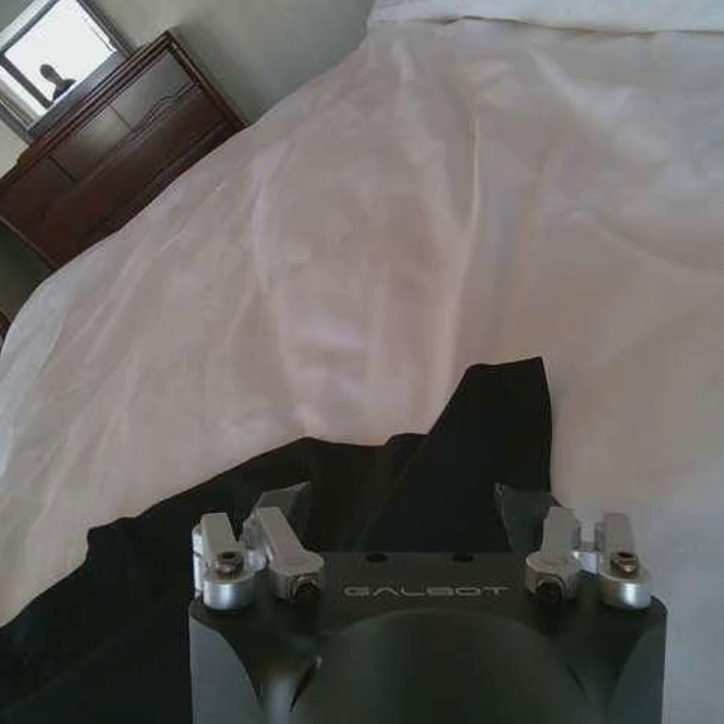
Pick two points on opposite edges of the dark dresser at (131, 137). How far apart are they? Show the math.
Physical span: about 111.9 cm
Opposite edges: (17, 231), (205, 77)
Span in the image = sqrt((205 - 17)^2 + (231 - 77)^2) = 243 px
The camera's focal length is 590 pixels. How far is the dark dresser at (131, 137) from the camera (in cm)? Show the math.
Depth = focal length * physical span / span in the image = 590 * 111.9 / 243 = 271.7 cm
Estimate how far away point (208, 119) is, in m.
2.655
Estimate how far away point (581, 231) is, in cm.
36.3
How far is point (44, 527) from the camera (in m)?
0.509
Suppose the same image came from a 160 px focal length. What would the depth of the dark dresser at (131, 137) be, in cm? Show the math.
Depth = focal length * physical span / span in the image = 160 * 111.9 / 243 = 73.7 cm
